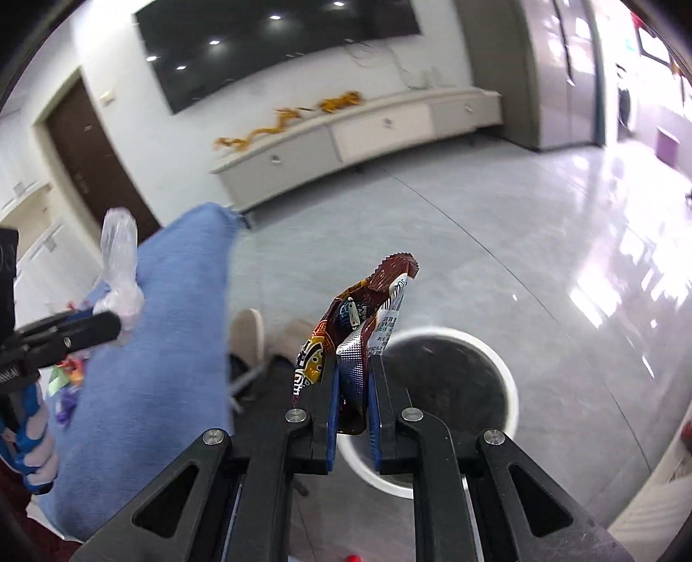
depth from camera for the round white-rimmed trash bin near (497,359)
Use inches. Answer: 12.5in.
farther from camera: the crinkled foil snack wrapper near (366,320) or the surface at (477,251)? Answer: The surface at (477,251).
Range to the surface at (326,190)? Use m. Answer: 1.428m.
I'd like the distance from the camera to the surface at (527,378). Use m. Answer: 0.503m.
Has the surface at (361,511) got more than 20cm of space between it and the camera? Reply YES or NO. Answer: YES.
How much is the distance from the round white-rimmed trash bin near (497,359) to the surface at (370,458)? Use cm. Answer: 21.8cm.
